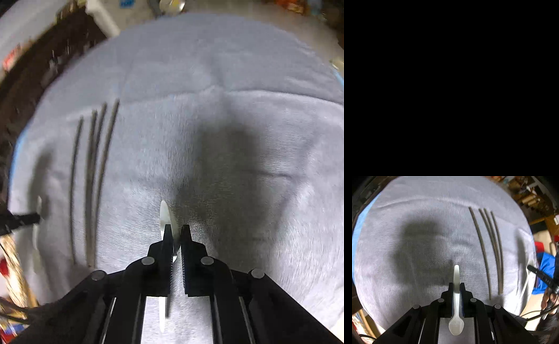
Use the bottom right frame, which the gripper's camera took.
the white plastic spoon near (x=456, y=326) distance from lens:
12 cm
the point at (x=466, y=292) depth:
10 cm
which nearer the grey cloth near (x=416, y=266) or the point at (x=514, y=256):
The grey cloth near (x=416, y=266)
distance camera to the point at (x=431, y=233):
14 cm
the point at (x=395, y=254) depth:
11 cm
